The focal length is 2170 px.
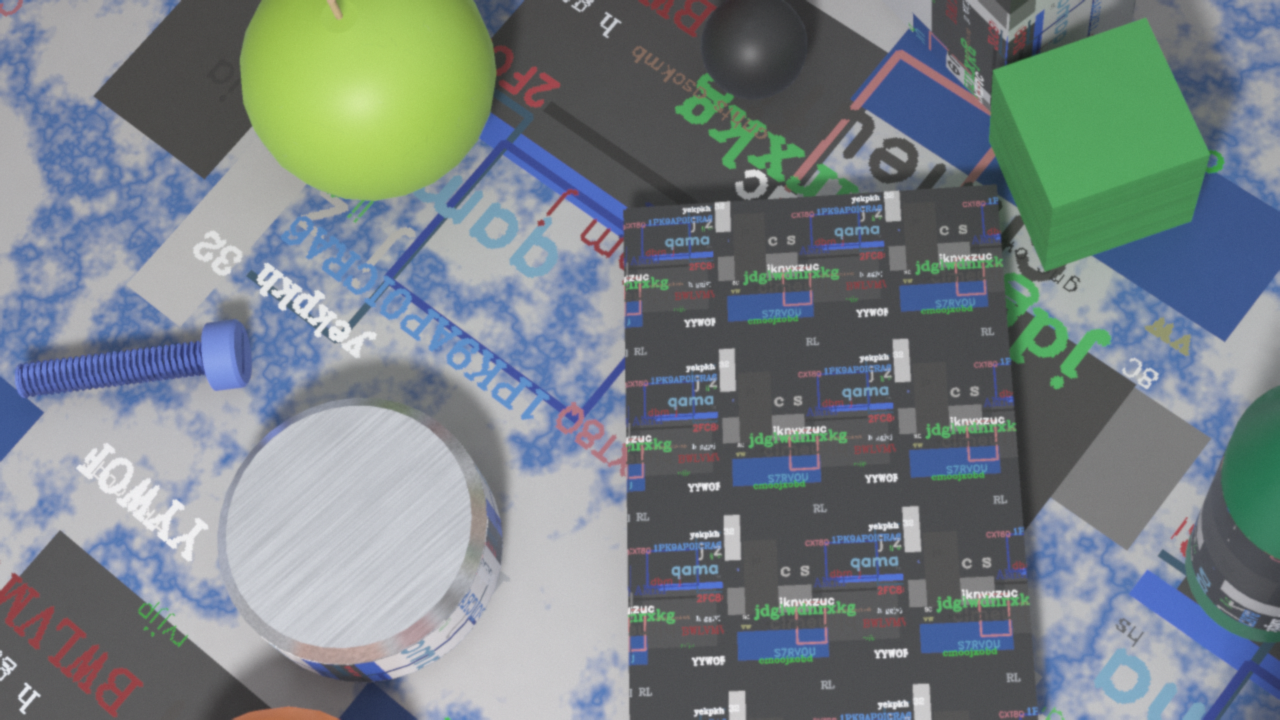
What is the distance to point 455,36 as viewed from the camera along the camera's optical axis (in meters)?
0.688

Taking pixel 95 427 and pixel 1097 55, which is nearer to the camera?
pixel 1097 55

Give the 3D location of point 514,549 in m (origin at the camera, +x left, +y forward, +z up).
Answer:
(0.040, 0.692, -0.060)

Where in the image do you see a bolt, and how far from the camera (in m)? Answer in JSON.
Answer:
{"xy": [147, 365], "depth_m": 0.713}

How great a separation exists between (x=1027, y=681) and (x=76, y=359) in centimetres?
32.5

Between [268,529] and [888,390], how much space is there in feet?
0.646

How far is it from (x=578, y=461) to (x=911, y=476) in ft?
0.355

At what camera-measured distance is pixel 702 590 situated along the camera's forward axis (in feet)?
2.179

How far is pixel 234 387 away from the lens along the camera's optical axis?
0.712m

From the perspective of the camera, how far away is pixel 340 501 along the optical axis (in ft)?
2.190

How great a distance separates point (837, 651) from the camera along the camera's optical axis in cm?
65.2

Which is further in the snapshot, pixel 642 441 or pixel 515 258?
pixel 515 258

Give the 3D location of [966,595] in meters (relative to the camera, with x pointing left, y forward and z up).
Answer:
(-0.098, 0.653, -0.071)

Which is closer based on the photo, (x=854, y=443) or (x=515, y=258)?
(x=854, y=443)

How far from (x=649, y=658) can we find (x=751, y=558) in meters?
0.044

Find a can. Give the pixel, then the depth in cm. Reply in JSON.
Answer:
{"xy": [360, 540], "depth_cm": 66.2}

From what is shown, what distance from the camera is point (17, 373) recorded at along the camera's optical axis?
0.716 meters

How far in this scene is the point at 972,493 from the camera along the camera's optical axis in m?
0.664

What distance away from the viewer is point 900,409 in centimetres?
67.6
